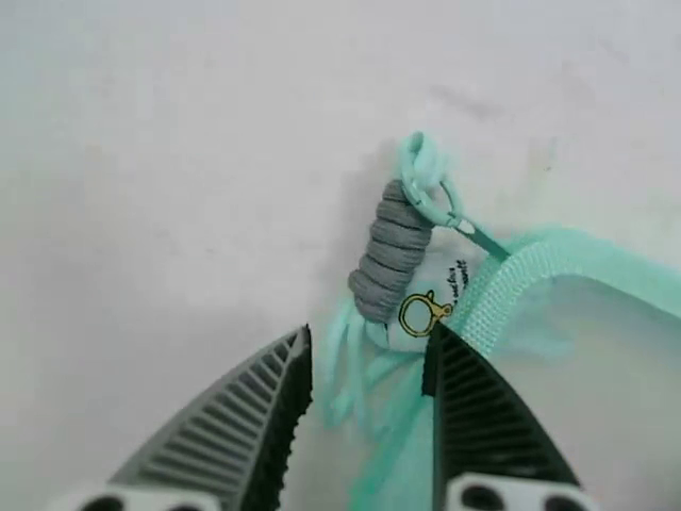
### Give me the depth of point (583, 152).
Roughly 150 mm.

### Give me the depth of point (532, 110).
Roughly 151 mm.

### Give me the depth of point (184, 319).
Roughly 176 mm.

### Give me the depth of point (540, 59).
Roughly 149 mm.

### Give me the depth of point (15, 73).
Roughly 171 mm.

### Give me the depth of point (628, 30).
Roughly 144 mm.

